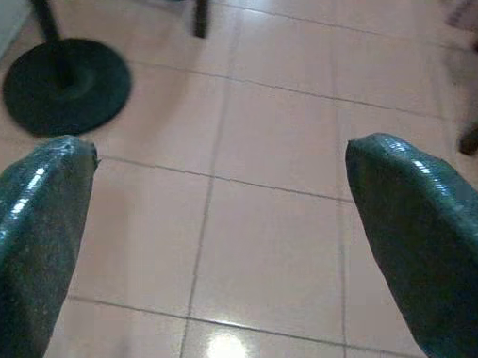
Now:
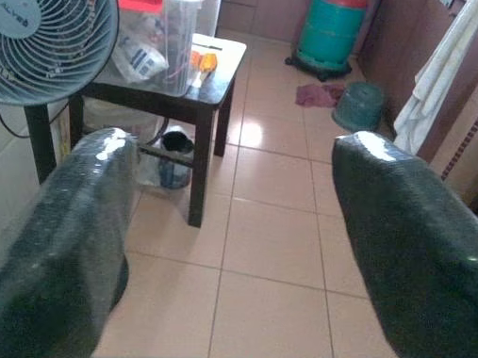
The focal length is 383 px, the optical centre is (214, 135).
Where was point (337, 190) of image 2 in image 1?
on the gripper
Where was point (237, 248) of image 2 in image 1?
[245, 59]
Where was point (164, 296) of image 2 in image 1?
[169, 103]
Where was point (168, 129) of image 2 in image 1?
out of view
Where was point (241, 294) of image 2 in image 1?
[249, 102]
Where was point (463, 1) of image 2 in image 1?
out of view
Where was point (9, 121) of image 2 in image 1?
out of view
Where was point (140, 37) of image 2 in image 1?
out of view
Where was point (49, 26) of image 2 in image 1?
out of view
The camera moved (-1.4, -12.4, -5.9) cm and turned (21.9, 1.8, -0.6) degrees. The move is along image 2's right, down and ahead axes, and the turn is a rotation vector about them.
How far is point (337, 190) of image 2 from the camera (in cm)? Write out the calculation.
Match in image 1: it moves with the camera, so can't triangulate
Depth by eye ≈ 10.1 cm
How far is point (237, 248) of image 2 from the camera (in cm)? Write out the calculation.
Match in image 1: (245, 59)
Lens distortion: small
Without the rotation = (245, 59) rotated by (-21.9, -1.8, 0.6) degrees = (233, 207)
Shift in y = 207 - 248 = -41 px
Pixels from centre = 207 - 135 = 72 px
Depth = (focal length × move down - pixels from centre × move ahead) / shift = (383 × (-12.4) - 72 × (-5.9)) / (-41) = (-4749.2 - (-424.8)) / (-41) = -4324.4 / (-41) = 105.5 cm
